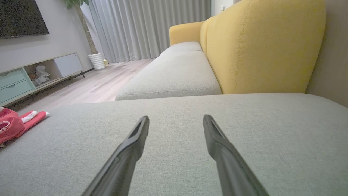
**Estimate the distance that separates the low cabinet @ (27, 79) and the surface at (267, 148). Round it. Answer in a sentence.**
A string stretched from the low cabinet @ (27, 79) to the surface at (267, 148) would measure 105 inches.

**Next, the distance between the surface at (187, 121) and the surface at (108, 130). Round it. Answer in a sentence.**
The vector from the surface at (187, 121) to the surface at (108, 130) has a length of 8 inches.

**So how far away from us is the low cabinet @ (27, 79) in this picture? Round it. Answer in a sentence.**
The low cabinet @ (27, 79) appears at a camera distance of 68 inches.

